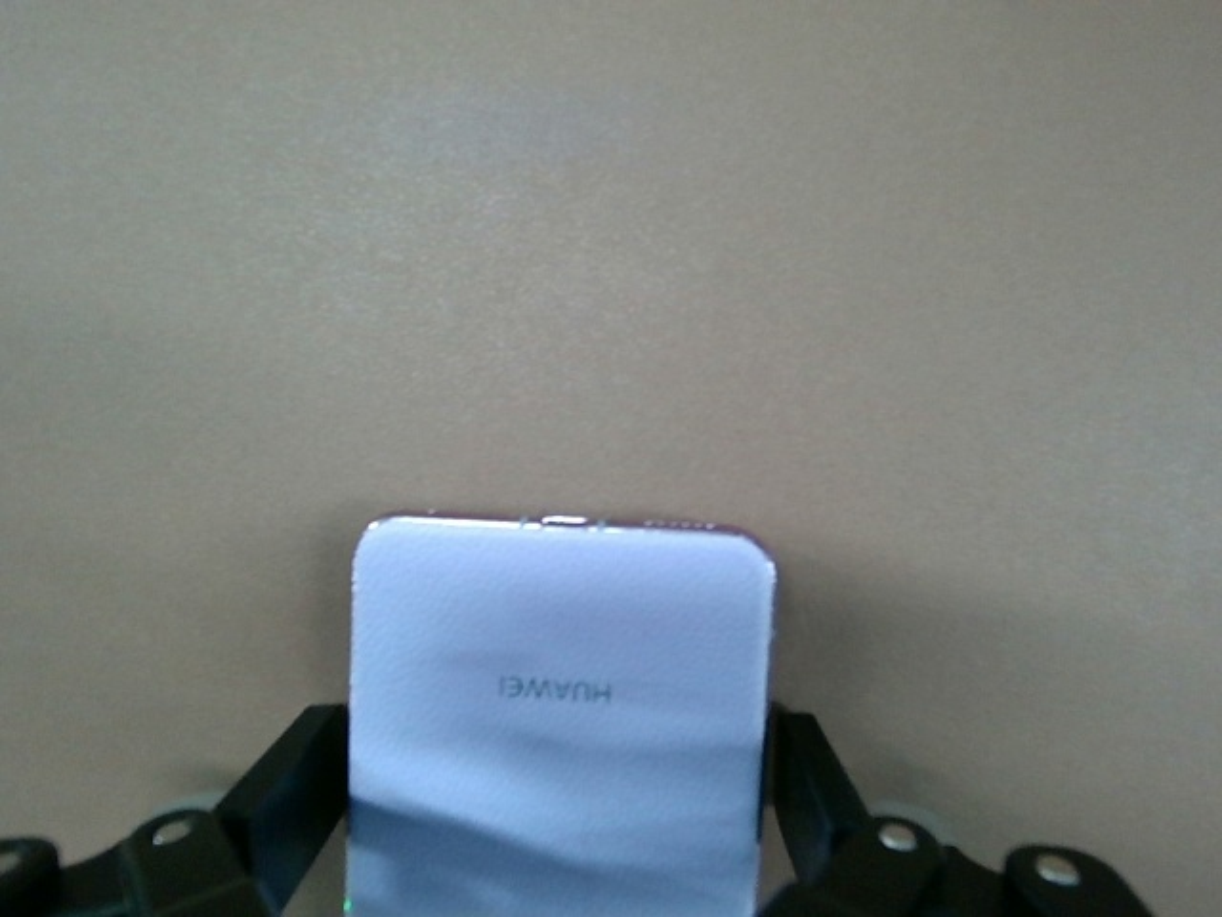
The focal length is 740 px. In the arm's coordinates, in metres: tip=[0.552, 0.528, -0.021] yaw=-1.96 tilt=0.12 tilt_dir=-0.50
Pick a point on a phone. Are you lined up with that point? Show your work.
Phone: pixel (564, 709)
Where the gripper would land: (567, 730)
Gap right in the image ≈ 0.001 m
Gap up in the image ≈ 0.016 m
Image right, in the arm's axes = (cos(yaw), sin(yaw)) = (cos(-1.96), sin(-1.96)) = (-0.379, -0.925)
Image up, in the arm's axes = (-sin(yaw), cos(yaw)) = (0.925, -0.379)
Move = gap right × image right + gap up × image up = 0.001 × (-0.379, -0.925) + 0.016 × (0.925, -0.379) = (0.014, -0.007) m
Goal = tip + move = (0.552, 0.528) + (0.014, -0.007) = (0.566, 0.521) m
Length of the move = √(0.014² + (-0.007)²) = 0.016 m
Lined up (within 0.02 m)? 0.016 < 0.02, so yes
